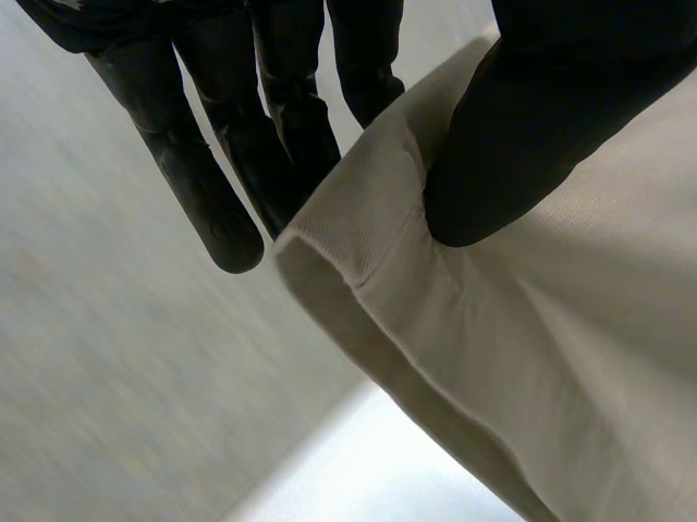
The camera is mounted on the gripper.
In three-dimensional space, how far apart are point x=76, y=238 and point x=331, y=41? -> roughly 45.4 cm
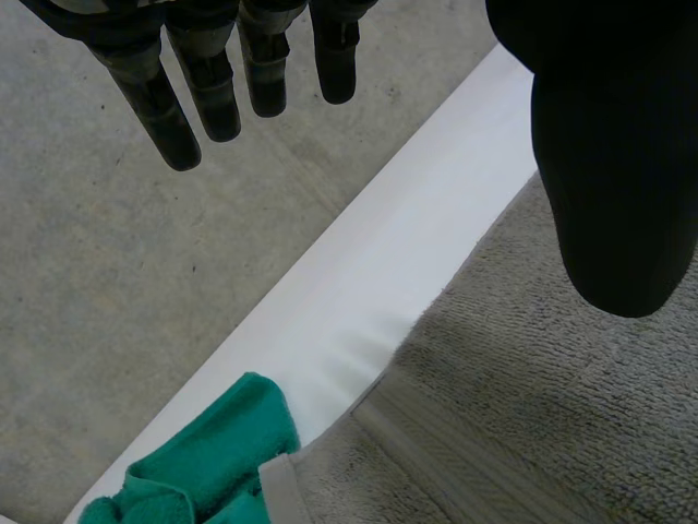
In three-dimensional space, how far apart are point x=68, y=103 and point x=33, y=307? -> roughly 25.0 cm
